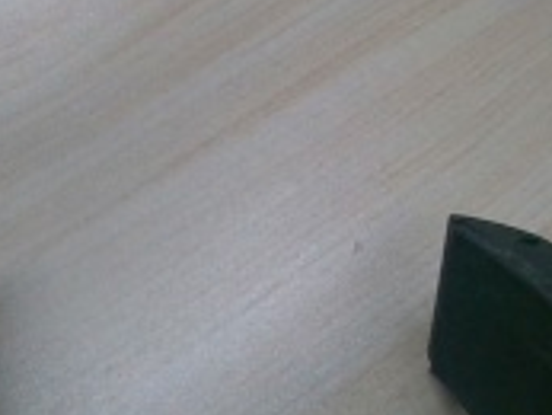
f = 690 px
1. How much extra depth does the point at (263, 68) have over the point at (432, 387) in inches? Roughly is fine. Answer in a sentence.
The point at (263, 68) is farther by 1 inch.
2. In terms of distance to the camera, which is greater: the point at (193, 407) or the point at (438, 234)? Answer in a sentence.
The point at (438, 234) is deeper.
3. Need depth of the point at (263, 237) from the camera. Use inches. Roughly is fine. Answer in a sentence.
I'd say 5 inches.
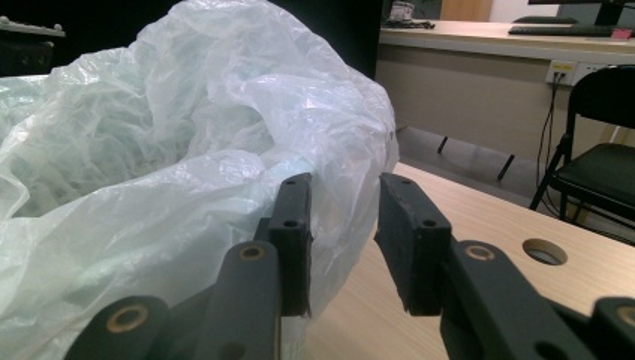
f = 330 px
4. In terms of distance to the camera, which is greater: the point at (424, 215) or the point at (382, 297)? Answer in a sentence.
The point at (382, 297) is deeper.
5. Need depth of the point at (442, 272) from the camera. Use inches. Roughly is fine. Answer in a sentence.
I'd say 3 inches.
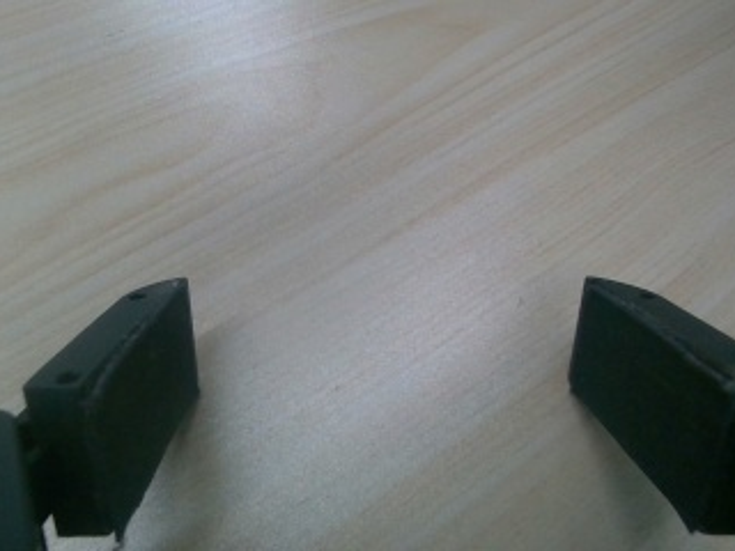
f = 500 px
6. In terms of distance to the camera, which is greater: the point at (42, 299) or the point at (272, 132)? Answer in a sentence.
The point at (272, 132) is deeper.
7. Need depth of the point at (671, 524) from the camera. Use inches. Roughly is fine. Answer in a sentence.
I'd say 4 inches.
